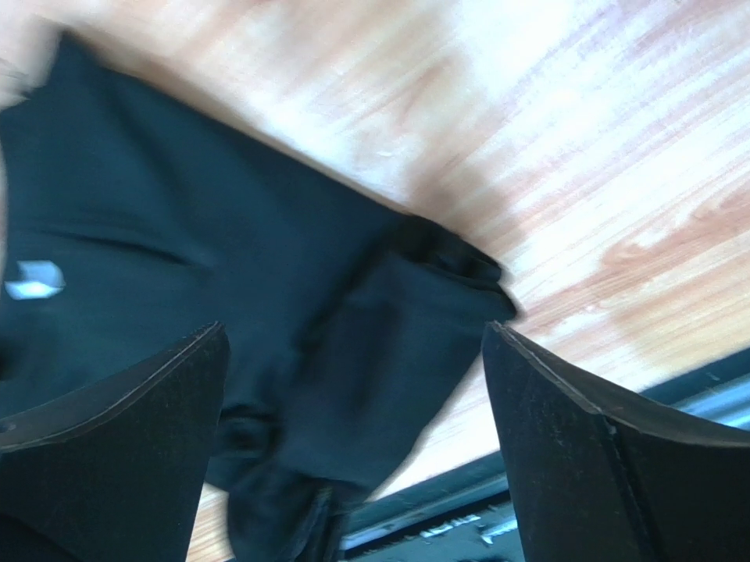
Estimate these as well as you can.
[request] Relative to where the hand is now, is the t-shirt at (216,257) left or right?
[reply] Pretty sure it's left.
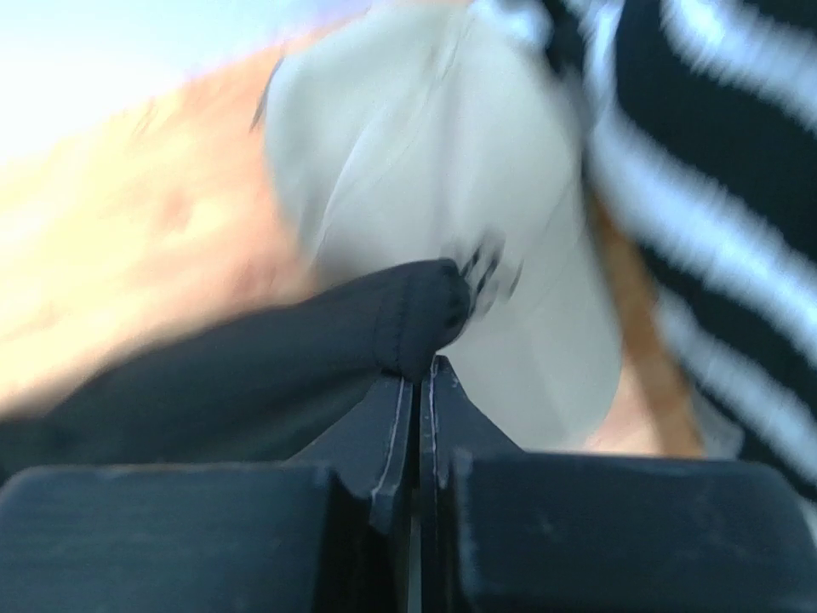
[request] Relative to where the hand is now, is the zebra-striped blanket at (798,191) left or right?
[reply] Pretty sure it's right.
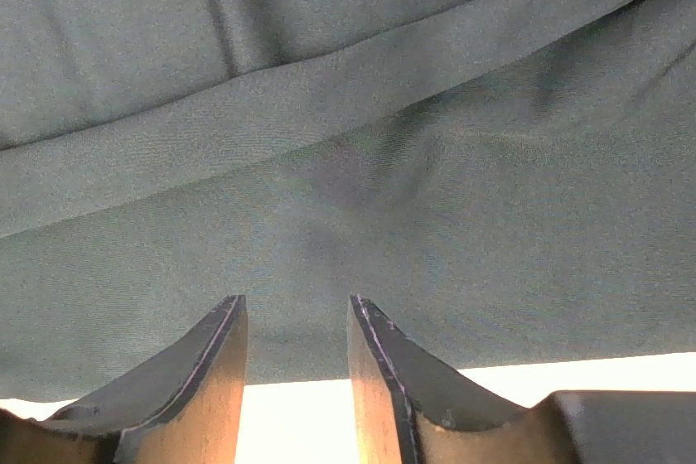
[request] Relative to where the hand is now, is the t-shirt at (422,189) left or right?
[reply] Pretty sure it's right.
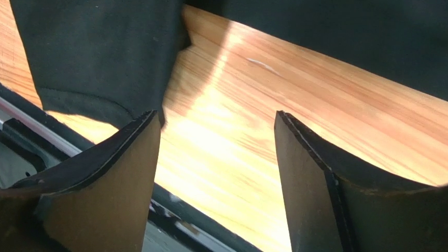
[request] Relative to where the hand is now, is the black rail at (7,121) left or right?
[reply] Pretty sure it's left.
